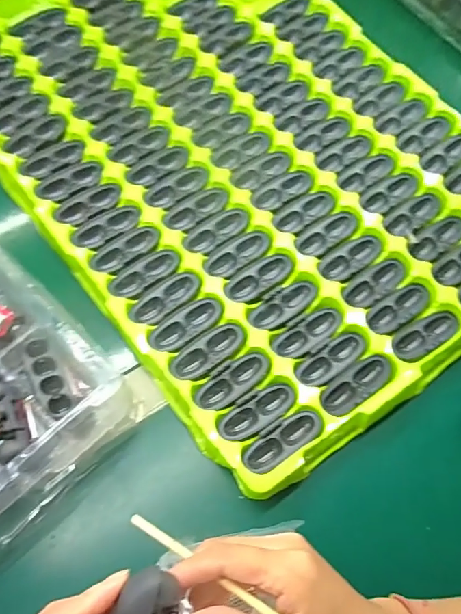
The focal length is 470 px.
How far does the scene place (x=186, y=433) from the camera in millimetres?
365

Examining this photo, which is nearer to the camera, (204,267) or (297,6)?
(204,267)

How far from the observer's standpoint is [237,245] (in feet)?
1.434

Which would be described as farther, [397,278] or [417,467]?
[397,278]

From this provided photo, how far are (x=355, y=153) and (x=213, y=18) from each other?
0.743 ft

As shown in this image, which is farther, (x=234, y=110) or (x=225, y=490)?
(x=234, y=110)

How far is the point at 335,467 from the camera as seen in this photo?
0.352 m

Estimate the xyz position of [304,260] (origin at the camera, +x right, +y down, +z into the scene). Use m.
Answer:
(0.065, -0.034, 0.421)

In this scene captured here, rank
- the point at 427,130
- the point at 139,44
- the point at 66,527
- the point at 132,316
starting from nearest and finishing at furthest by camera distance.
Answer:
the point at 66,527 → the point at 132,316 → the point at 427,130 → the point at 139,44

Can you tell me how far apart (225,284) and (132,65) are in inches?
10.76

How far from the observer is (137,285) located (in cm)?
41.9

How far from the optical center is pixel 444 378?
1.254ft

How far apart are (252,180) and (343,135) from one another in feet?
0.351

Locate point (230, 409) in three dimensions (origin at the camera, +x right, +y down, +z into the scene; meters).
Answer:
(0.001, 0.083, 0.356)

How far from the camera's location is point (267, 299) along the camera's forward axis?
40.7 cm

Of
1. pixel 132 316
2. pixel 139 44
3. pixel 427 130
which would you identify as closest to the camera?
pixel 132 316

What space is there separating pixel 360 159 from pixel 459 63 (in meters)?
0.231

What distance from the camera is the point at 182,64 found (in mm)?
552

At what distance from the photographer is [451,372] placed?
15.12 inches

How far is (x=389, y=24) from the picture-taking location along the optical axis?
2.184ft

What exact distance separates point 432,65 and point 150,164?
38.5 cm

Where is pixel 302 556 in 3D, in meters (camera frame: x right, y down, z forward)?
(0.038, 0.132, 0.222)

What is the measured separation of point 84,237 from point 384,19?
19.09 inches
